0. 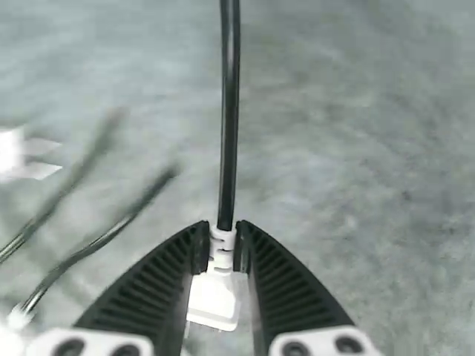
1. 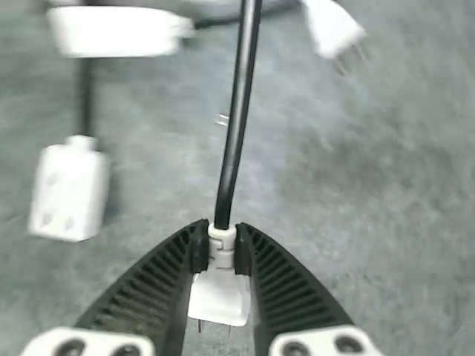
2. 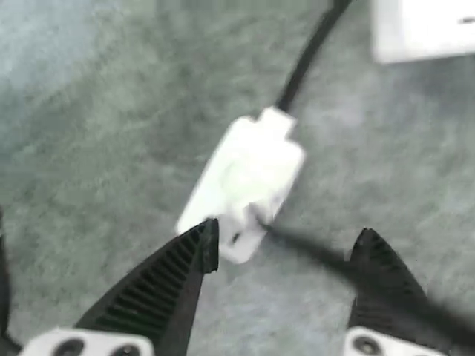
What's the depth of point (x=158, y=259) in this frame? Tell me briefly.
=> Roughly 0.104 m.
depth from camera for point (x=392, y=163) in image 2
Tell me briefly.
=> Its depth is about 0.137 m.
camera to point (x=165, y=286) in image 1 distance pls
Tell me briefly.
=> Roughly 0.093 m from the viewpoint.
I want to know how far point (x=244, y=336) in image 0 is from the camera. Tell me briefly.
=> 0.198 m or so.
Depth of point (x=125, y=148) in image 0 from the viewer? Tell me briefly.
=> Estimated at 0.171 m.
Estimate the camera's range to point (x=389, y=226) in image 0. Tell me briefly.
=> 0.171 m or so.
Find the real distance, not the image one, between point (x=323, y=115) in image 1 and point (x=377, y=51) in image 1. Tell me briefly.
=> It's about 0.047 m.
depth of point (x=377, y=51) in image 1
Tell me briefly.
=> Somewhere near 0.197 m.
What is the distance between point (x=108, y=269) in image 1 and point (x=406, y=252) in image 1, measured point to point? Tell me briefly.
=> Around 0.184 m.
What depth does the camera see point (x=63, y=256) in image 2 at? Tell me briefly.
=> Roughly 0.144 m.
